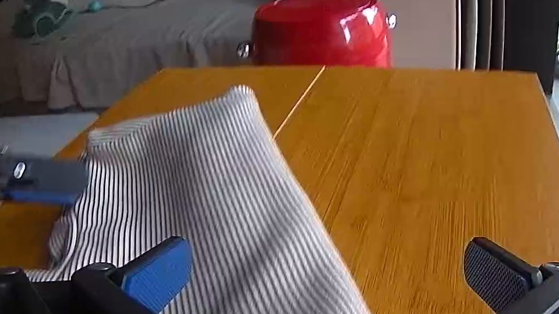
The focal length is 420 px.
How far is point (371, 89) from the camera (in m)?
0.470
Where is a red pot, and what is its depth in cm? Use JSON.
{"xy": [316, 28], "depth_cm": 66.8}
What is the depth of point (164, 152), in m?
0.322
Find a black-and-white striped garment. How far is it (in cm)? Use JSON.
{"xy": [203, 173], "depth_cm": 30.0}
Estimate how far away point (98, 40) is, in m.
1.278
